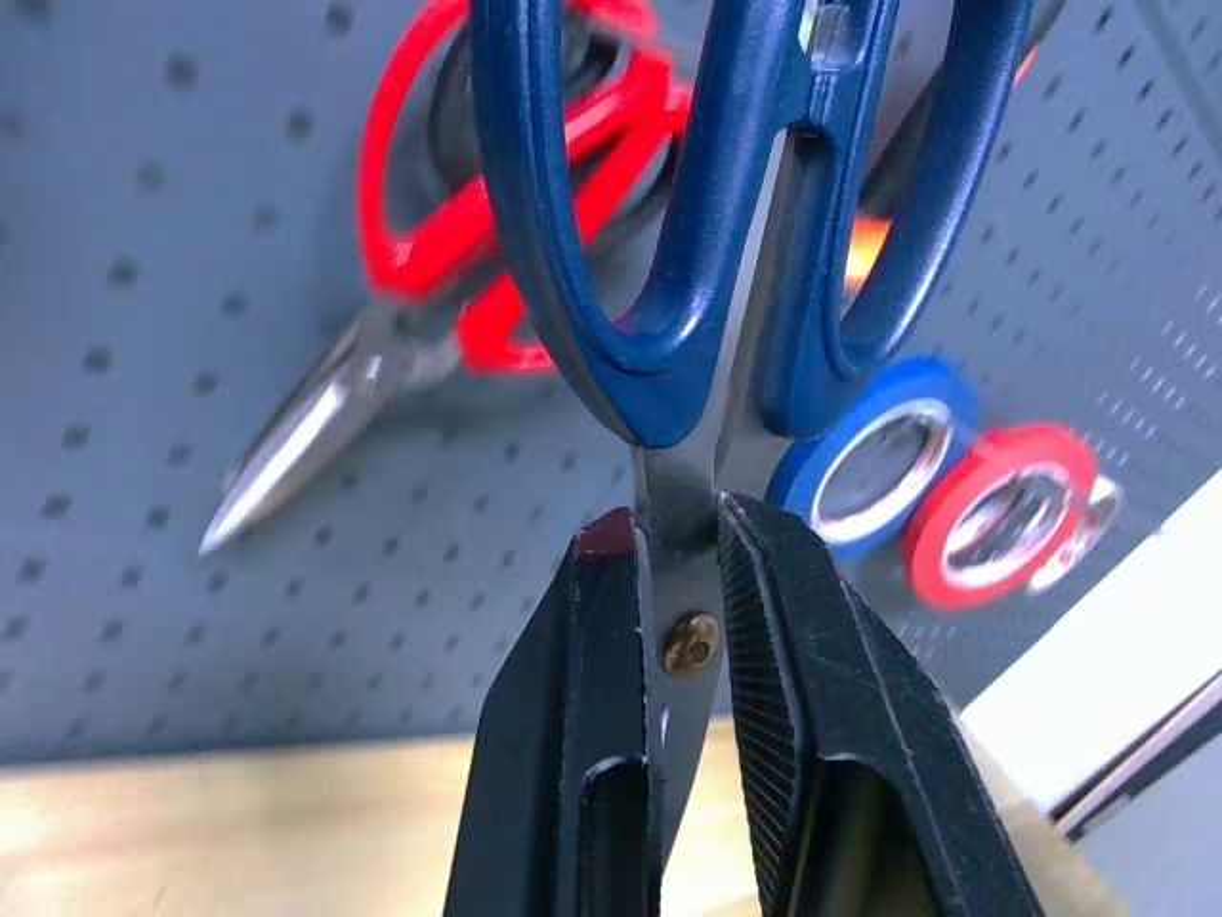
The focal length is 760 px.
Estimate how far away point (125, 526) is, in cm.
22.0
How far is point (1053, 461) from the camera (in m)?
0.383
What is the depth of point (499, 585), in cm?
31.0
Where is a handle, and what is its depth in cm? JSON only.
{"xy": [638, 367], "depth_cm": 8.0}
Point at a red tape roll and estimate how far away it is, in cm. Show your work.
Position in the image: (1051, 449)
Edges: (918, 596), (1076, 437)
Size in the image = √((1076 - 918)² + (596 - 437)²) = 224 px
Actual size ≈ 11.4 cm
Distance from the camera = focal length · actual size / size in the image = 760 · 11.4 / 224 = 38.7 cm
